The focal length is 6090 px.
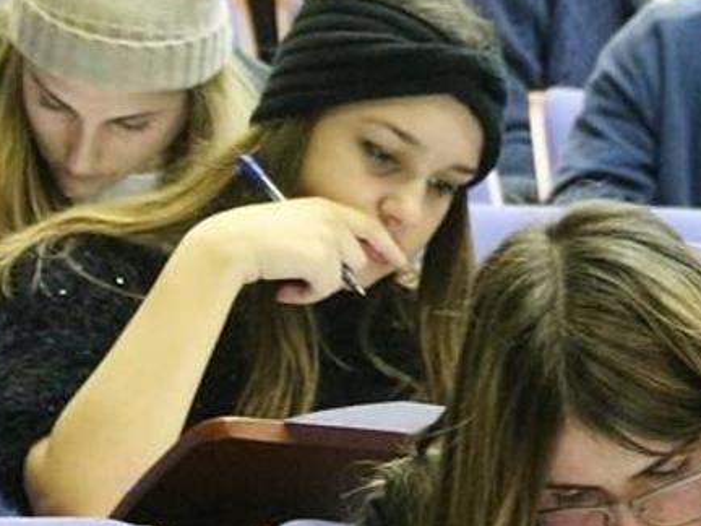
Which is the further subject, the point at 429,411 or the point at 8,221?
the point at 8,221

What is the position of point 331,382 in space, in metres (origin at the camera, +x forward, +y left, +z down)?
(4.97, 0.02, 0.10)

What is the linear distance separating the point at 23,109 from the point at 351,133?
0.68 m

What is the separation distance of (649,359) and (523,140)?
3.58 meters

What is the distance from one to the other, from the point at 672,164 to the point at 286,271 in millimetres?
2184

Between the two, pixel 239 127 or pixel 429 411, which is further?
pixel 239 127

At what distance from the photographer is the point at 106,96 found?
5.52 meters

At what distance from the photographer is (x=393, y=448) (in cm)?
431

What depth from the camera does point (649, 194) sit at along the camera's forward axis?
6.83m

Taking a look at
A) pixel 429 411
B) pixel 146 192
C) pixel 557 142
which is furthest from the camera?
pixel 557 142

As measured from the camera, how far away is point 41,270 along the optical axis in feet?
16.1

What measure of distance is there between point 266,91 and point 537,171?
1972 millimetres

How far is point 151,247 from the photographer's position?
500cm

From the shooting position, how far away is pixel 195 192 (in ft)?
16.7

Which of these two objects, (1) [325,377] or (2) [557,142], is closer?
(1) [325,377]

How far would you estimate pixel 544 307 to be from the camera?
3875 millimetres

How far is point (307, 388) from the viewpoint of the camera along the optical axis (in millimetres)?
4915

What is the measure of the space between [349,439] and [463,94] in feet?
2.44

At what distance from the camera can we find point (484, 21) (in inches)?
203

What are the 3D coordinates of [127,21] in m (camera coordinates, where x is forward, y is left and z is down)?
(5.51, 0.20, -0.22)

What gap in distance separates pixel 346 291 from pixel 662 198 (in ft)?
6.47

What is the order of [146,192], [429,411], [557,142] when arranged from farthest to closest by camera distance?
[557,142], [146,192], [429,411]

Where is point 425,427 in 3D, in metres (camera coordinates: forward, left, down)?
(4.13, -0.05, 0.11)
